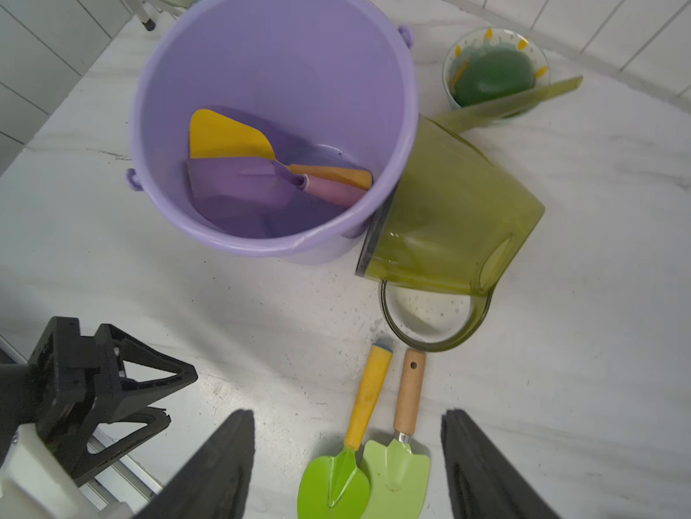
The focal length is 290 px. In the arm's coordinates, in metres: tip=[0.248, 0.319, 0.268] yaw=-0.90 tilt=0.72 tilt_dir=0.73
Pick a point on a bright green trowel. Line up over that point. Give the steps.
Bright green trowel: pixel (368, 396)
Where the gripper would land: (361, 364)
Error right in the picture ≈ 0.008 m
Error up in the picture ≈ -0.028 m
Picture right, in the arm's axes = (cos(yaw), sin(yaw)) = (cos(-0.90), sin(-0.90)) = (0.622, -0.783)
Picture up, in the arm's axes = (-sin(yaw), cos(yaw)) = (0.783, 0.622)
Move = error right * picture right + error up * picture up = 0.008 * (0.622, -0.783) + (-0.028) * (0.783, 0.622) = (-0.017, -0.024) m
Target = tip + move = (0.248, 0.319) + (-0.017, -0.024) = (0.231, 0.295) m
Length of the move = sqrt((-0.017)^2 + (-0.024)^2) = 0.029 m
Lined up already (within 0.02 m)? 0.029 >= 0.02, so no
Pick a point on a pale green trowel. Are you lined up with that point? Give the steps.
Pale green trowel: pixel (408, 396)
Where the gripper would land: (361, 364)
Error right in the picture ≈ 0.051 m
Error up in the picture ≈ -0.028 m
Picture right, in the arm's axes = (cos(yaw), sin(yaw)) = (cos(-0.90), sin(-0.90)) = (0.622, -0.783)
Picture up, in the arm's axes = (-sin(yaw), cos(yaw)) = (0.783, 0.622)
Move = error right * picture right + error up * picture up = 0.051 * (0.622, -0.783) + (-0.028) * (0.783, 0.622) = (0.010, -0.057) m
Target = tip + move = (0.248, 0.319) + (0.010, -0.057) = (0.258, 0.262) m
Length of the move = sqrt(0.010^2 + (-0.057)^2) = 0.058 m
Lined up (within 0.02 m)? 0.058 >= 0.02, so no
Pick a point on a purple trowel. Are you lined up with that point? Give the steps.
Purple trowel: pixel (238, 182)
Where the gripper would land: (361, 364)
Error right in the picture ≈ -0.103 m
Error up in the picture ≈ 0.147 m
Picture right, in the arm's axes = (cos(yaw), sin(yaw)) = (cos(-0.90), sin(-0.90)) = (0.622, -0.783)
Picture up, in the arm's axes = (-sin(yaw), cos(yaw)) = (0.783, 0.622)
Move = error right * picture right + error up * picture up = -0.103 * (0.622, -0.783) + 0.147 * (0.783, 0.622) = (0.051, 0.172) m
Target = tip + move = (0.248, 0.319) + (0.051, 0.172) = (0.299, 0.491) m
Length of the move = sqrt(0.051^2 + 0.172^2) = 0.179 m
Lined up (within 0.02 m)? 0.179 >= 0.02, so no
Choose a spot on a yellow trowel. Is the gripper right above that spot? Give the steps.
Yellow trowel: pixel (223, 135)
Where the gripper would land: (361, 364)
Error right in the picture ≈ -0.130 m
Error up in the picture ≈ 0.201 m
Picture right, in the arm's axes = (cos(yaw), sin(yaw)) = (cos(-0.90), sin(-0.90)) = (0.622, -0.783)
Picture up, in the arm's axes = (-sin(yaw), cos(yaw)) = (0.783, 0.622)
Move = error right * picture right + error up * picture up = -0.130 * (0.622, -0.783) + 0.201 * (0.783, 0.622) = (0.077, 0.227) m
Target = tip + move = (0.248, 0.319) + (0.077, 0.227) = (0.325, 0.546) m
Length of the move = sqrt(0.077^2 + 0.227^2) = 0.240 m
Lined up (within 0.02 m)? 0.240 >= 0.02, so no
